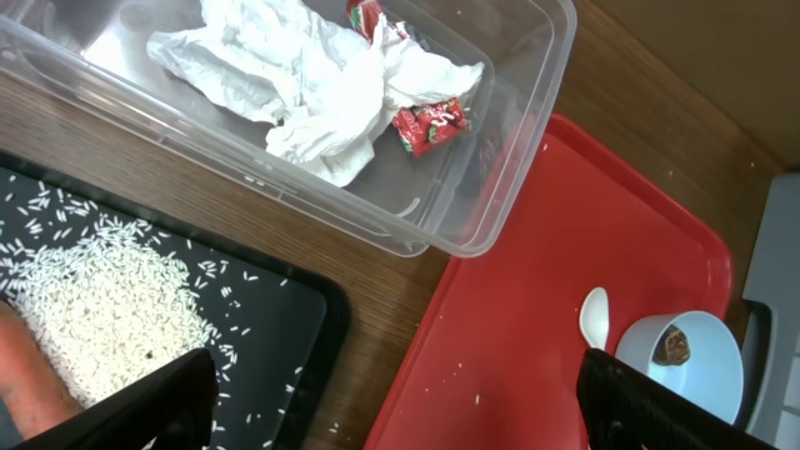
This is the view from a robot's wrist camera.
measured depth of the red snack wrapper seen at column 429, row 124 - 0.313 m
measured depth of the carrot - 0.222 m
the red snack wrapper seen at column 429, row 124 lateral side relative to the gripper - right
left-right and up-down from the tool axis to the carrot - left 0.201 m and down 0.109 m
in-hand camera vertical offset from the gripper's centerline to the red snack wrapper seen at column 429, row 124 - up 0.005 m
